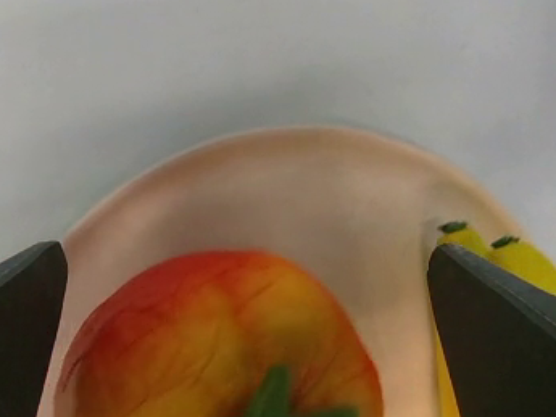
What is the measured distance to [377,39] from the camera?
0.708 ft

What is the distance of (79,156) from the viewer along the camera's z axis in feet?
0.611

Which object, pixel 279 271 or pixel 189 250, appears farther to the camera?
pixel 189 250

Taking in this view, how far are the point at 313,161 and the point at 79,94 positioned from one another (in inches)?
2.94

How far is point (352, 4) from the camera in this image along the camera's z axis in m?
0.212

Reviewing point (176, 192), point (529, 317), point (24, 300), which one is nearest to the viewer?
point (529, 317)

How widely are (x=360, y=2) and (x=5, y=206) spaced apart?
5.18 inches

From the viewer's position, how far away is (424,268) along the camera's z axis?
0.219 m

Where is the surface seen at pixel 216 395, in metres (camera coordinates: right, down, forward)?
(-0.012, 0.037, 0.127)

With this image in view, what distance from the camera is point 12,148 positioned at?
180 mm

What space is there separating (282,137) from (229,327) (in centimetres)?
8.2

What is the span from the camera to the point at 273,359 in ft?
0.436

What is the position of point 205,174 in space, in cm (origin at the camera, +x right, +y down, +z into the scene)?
(-2.2, -1.1, 19.2)

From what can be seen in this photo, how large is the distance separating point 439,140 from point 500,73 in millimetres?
36

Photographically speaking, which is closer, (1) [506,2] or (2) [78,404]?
(2) [78,404]

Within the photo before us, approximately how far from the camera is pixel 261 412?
13.0cm

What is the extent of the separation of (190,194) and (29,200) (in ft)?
0.155

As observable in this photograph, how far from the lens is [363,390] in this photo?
0.144 meters

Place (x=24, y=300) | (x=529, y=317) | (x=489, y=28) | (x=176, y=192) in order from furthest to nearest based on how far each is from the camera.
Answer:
(x=489, y=28) → (x=176, y=192) → (x=24, y=300) → (x=529, y=317)

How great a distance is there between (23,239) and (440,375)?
140 mm

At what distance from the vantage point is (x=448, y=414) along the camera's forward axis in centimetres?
21.9

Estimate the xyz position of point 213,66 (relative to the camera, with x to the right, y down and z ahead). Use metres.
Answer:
(-0.021, -0.045, 0.198)
